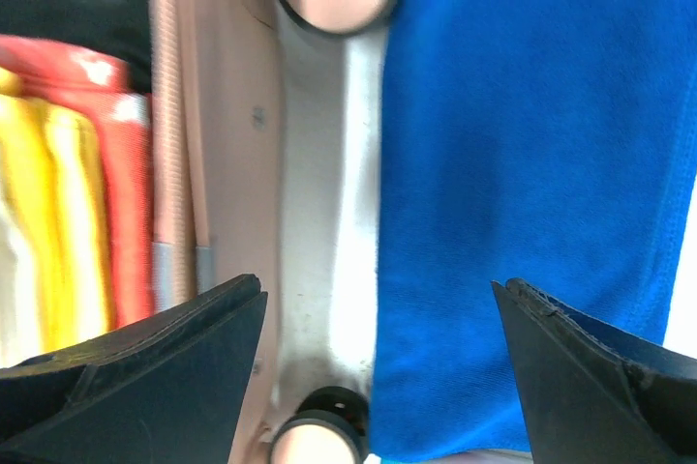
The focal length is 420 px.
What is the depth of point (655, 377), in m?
0.062
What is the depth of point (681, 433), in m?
0.056
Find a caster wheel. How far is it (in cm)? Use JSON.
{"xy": [321, 435], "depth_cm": 22.0}
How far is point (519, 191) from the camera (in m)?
0.206
